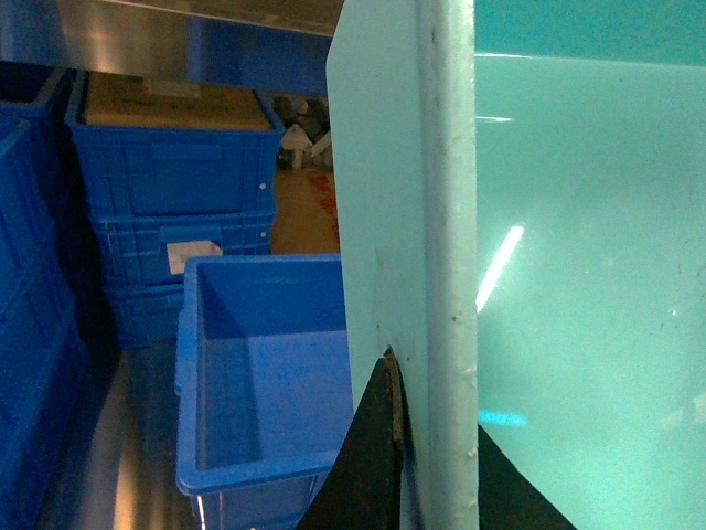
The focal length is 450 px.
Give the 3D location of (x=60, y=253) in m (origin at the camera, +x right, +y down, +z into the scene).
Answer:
(-0.510, -0.039, 0.750)

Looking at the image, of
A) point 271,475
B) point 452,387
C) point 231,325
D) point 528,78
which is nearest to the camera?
point 452,387

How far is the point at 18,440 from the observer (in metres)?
0.599

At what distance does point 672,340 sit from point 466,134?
0.556 feet

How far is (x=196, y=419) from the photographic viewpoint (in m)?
0.461

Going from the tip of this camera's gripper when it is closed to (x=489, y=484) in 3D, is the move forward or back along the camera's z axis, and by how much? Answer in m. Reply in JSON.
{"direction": "back", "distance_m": 0.037}

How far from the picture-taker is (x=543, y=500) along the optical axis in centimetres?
6.2

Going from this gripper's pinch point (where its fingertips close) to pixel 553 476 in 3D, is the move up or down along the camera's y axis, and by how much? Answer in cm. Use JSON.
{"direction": "down", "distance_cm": 5.2}

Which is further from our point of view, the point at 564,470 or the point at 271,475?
the point at 271,475

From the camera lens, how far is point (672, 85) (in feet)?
0.586

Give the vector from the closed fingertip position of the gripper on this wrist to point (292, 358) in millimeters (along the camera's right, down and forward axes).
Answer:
(-129, 117, 661)

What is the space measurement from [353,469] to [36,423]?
0.785 meters

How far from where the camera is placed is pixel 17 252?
59.7cm

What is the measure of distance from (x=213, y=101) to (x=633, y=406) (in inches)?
32.62

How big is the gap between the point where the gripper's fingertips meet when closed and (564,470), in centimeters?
10.6

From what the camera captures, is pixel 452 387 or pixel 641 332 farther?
pixel 641 332

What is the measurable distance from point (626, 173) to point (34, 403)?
0.783 m

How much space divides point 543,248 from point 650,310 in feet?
0.176

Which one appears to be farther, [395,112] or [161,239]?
[161,239]

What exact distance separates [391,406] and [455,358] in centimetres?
2.1

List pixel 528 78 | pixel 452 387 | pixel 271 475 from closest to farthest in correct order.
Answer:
pixel 452 387 < pixel 528 78 < pixel 271 475

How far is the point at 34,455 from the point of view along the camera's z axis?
64.8 centimetres

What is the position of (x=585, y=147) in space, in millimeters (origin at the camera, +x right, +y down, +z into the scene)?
(85, -49, 171)

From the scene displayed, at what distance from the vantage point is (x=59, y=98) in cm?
69.9

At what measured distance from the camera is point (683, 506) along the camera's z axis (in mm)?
181

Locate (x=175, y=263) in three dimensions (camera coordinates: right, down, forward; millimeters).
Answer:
(-342, -24, 815)

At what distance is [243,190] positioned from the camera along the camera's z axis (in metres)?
0.783
